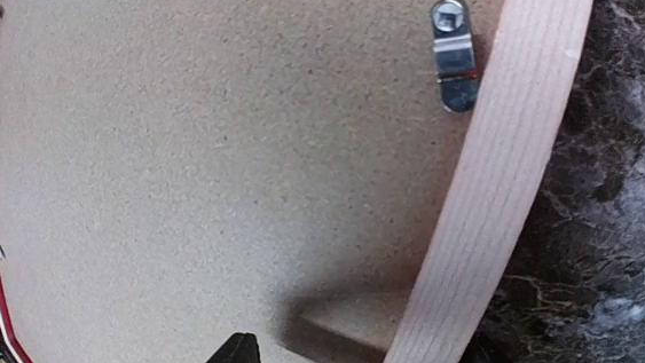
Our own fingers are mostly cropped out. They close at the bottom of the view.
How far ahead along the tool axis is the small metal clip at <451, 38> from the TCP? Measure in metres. Approximately 0.021 m
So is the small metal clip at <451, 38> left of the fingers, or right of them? Right
